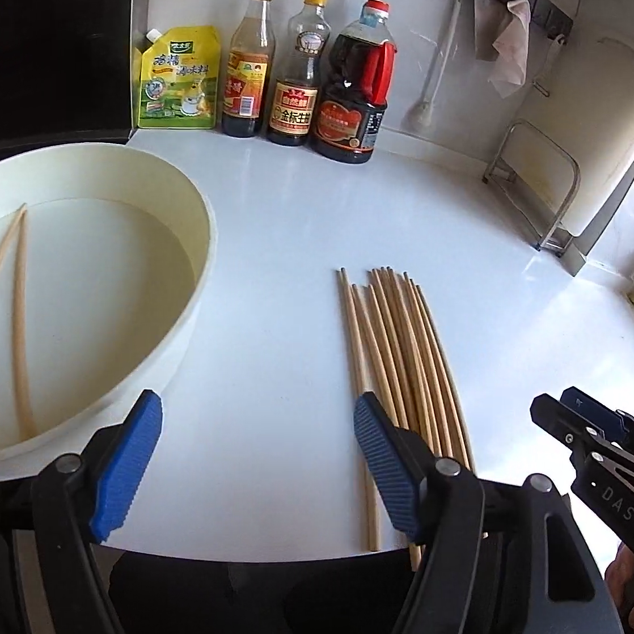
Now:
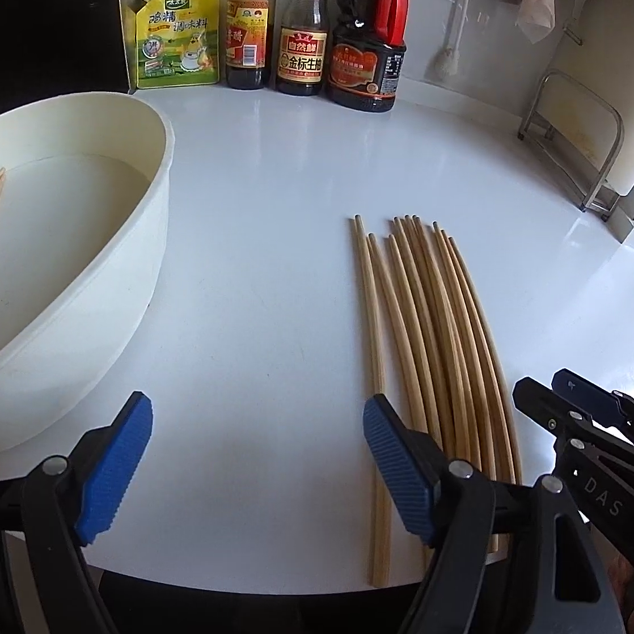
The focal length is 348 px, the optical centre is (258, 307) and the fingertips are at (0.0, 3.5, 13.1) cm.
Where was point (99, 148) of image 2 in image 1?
[121, 195]
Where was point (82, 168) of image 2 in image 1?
[105, 213]
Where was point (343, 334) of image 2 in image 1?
[333, 369]
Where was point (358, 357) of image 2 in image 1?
[346, 388]
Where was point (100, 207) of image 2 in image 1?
[133, 255]
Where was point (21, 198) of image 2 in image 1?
[50, 236]
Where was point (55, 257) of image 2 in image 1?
[99, 299]
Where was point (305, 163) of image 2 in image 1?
[296, 216]
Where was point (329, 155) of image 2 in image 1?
[313, 205]
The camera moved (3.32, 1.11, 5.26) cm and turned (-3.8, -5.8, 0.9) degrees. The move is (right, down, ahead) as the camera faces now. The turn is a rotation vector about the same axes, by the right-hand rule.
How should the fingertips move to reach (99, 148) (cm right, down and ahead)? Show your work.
In image 1: (121, 195)
Lens distortion: too large to triangulate
Depth ≈ 24.7 cm
Right of the camera ≈ -13.3 cm
Down from the camera ≈ -13.3 cm
Offset = (right, down, depth) − fingertips = (-13.3, -13.3, 24.7) − (0.0, 3.5, 13.1) = (-13.3, -16.8, 11.6) cm
Between the fingers? no
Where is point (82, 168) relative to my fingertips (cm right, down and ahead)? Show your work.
In image 1: (105, 213)
Lens distortion: too large to triangulate
Depth ≈ 24.3 cm
Right of the camera ≈ -14.5 cm
Down from the camera ≈ -11.4 cm
Offset = (right, down, depth) − fingertips = (-14.5, -11.4, 24.3) − (0.0, 3.5, 13.1) = (-14.5, -14.9, 11.2) cm
Between the fingers? no
